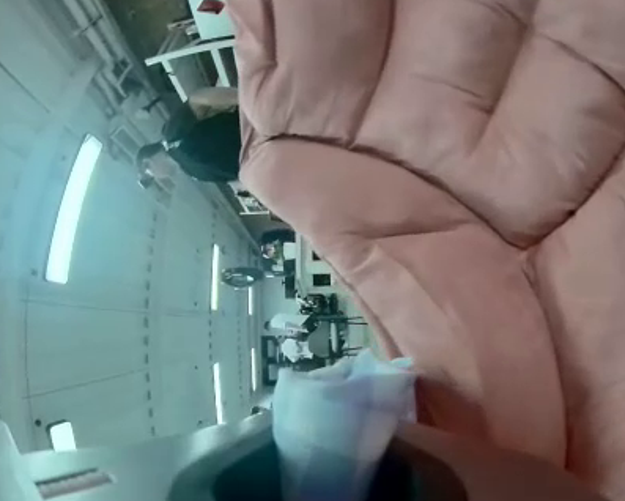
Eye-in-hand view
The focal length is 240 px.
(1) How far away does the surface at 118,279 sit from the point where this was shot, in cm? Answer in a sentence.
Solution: Seen from the camera, the surface at 118,279 lies at a depth of 233 centimetres.
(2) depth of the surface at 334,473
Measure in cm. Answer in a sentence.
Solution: The distance from the camera to the surface at 334,473 is 6 centimetres.
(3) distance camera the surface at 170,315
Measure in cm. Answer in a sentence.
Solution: Relative to the camera, the surface at 170,315 sits at a depth of 328 centimetres.
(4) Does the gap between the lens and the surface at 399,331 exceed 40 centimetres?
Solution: no
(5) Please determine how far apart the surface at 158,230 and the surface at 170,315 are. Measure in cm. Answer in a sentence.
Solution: The distance from the surface at 158,230 to the surface at 170,315 is 129 centimetres.
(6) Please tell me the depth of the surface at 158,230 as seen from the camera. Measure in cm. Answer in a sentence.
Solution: From where the picture was taken, the surface at 158,230 is about 316 centimetres away.
